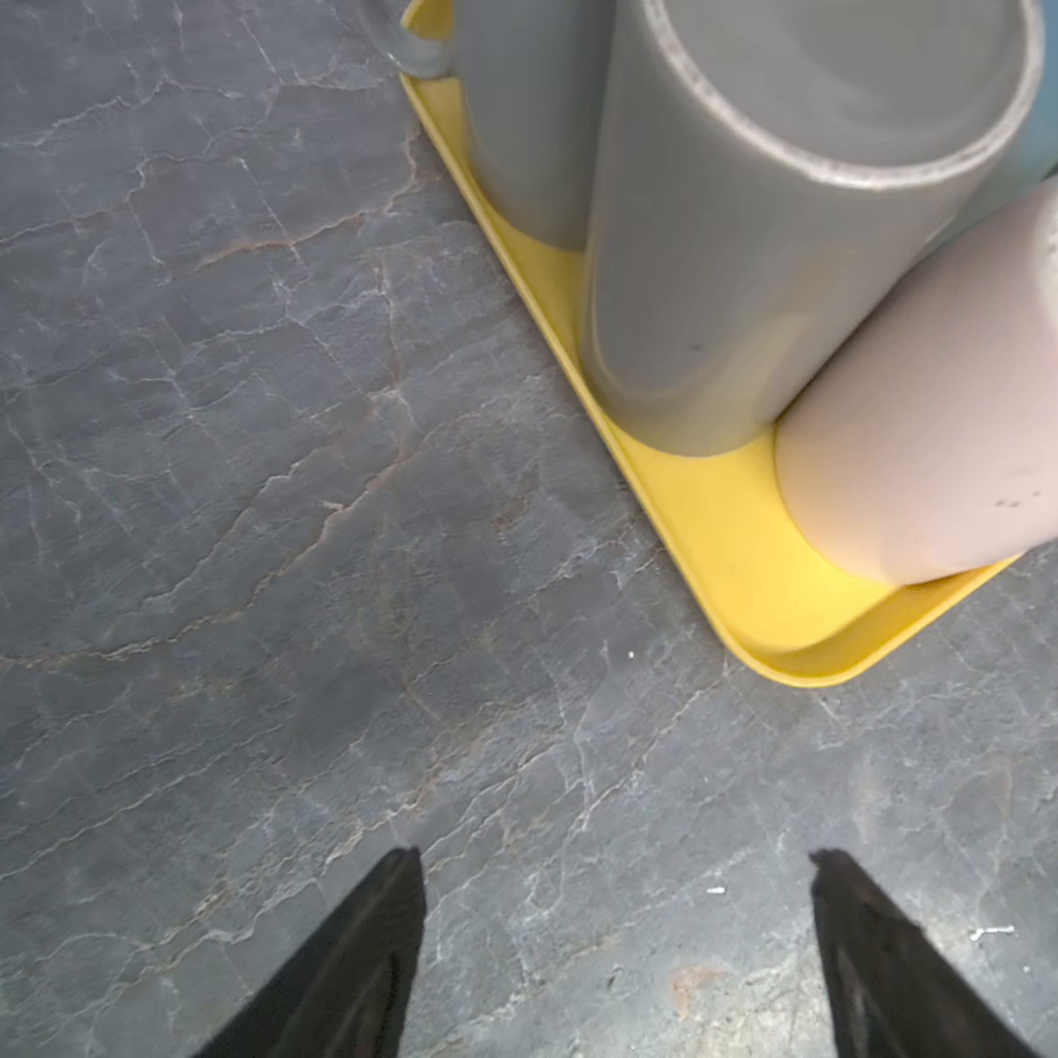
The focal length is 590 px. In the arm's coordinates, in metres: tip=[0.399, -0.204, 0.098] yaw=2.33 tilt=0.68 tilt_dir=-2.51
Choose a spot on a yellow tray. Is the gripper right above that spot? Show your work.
Yellow tray: at (779, 622)
Where the gripper would land: (580, 780)
Gap right in the image: about 0.067 m
Gap up in the image: about 0.046 m
Image right, in the arm's axes = (cos(yaw), sin(yaw)) = (cos(2.33), sin(2.33)) = (-0.688, 0.725)
Image up, in the arm's axes = (-sin(yaw), cos(yaw)) = (-0.725, -0.688)
Move = gap right * image right + gap up * image up = 0.067 * (-0.688, 0.725) + 0.046 * (-0.725, -0.688) = (-0.079, 0.017) m
New position = tip + move = (0.399, -0.204) + (-0.079, 0.017) = (0.320, -0.187) m
Distance to move = sqrt((-0.079)^2 + 0.017^2) = 0.081 m
Lined up (within 0.02 m)? 0.081 >= 0.02, so no
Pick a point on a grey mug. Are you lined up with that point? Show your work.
Grey mug: at (527, 49)
Where the gripper would land: (580, 780)
Gap right in the image: about -0.019 m
Gap up in the image: about 0.179 m
Image right, in the arm's axes = (cos(yaw), sin(yaw)) = (cos(2.33), sin(2.33)) = (-0.688, 0.725)
Image up, in the arm's axes = (-sin(yaw), cos(yaw)) = (-0.725, -0.688)
Move = gap right * image right + gap up * image up = -0.019 * (-0.688, 0.725) + 0.179 * (-0.725, -0.688) = (-0.117, -0.137) m
New position = tip + move = (0.399, -0.204) + (-0.117, -0.137) = (0.282, -0.341) m
Distance to move = sqrt((-0.117)^2 + (-0.137)^2) = 0.180 m
Lined up (within 0.02 m)? 0.180 >= 0.02, so no
